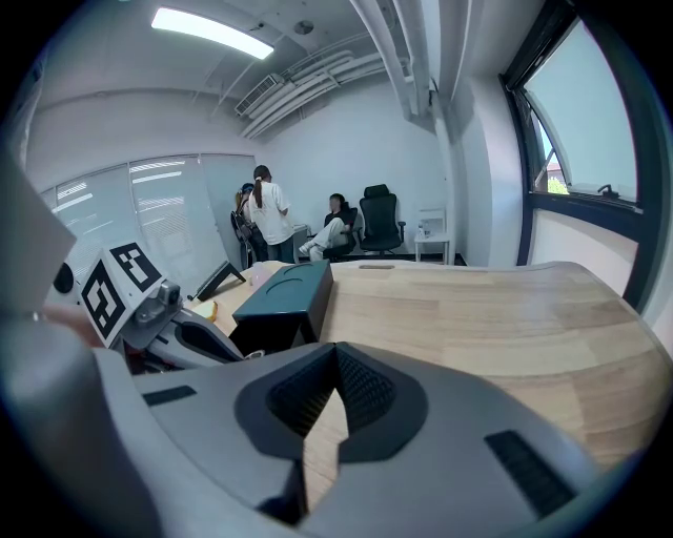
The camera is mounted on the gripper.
What's the straight distance from the spot at pixel (465, 243) over to the spot at pixel (299, 205)? Give it in m. Return JSON.

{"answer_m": 2.71}

How distant is the spot at pixel (426, 133) from the spot at pixel (278, 163)? Give it in m. Return JSON.

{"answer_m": 2.54}

Which of these is closer to the viewer: the spot at pixel (465, 243) or the spot at pixel (476, 192)? Return JSON.

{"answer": "spot at pixel (476, 192)"}

Find the depth of the spot at pixel (255, 145). Give it in m. Return JSON.

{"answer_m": 2.51}

how far away is the spot at pixel (255, 145) from the spot at pixel (476, 192)
Give it in m. Return JSON.

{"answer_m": 3.68}

What's the camera depth reading for the spot at pixel (299, 205)? Give it in m. Return JSON.

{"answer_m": 2.79}

What's the range from the camera to the spot at pixel (278, 163)? Give it in m. Return JSON.

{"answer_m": 2.62}

